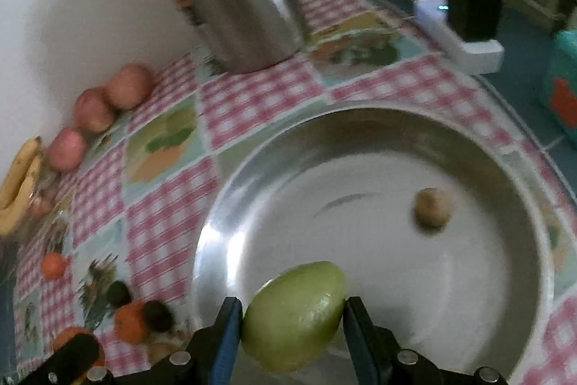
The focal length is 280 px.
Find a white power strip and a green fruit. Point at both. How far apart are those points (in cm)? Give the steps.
White power strip: at (474, 57), depth ≈ 17.8 cm
Green fruit: at (292, 319), depth ≈ 10.3 cm
Difference in the image plane ≈ 25.1 cm
Depth difference = 17.8 - 10.3 = 7.5 cm
Total distance = sqrt(difference in the image plane^2 + depth difference^2) = sqrt(25.1^2 + 7.5^2) = 26.2 cm
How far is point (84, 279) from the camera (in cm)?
27.1
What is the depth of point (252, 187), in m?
0.21
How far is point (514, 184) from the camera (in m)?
0.13
